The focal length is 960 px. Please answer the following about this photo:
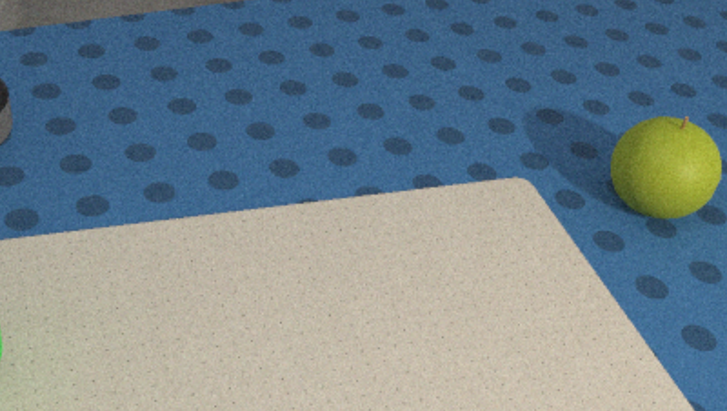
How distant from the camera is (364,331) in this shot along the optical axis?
60.9cm

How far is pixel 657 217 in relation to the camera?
725 millimetres

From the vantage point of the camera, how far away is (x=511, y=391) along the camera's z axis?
59.0 centimetres

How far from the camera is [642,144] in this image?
707mm

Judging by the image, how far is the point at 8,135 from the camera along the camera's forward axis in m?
0.705

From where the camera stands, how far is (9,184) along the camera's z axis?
0.671m

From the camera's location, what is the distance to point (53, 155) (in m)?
0.702

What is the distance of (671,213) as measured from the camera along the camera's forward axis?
0.714 m

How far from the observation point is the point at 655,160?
0.698 meters
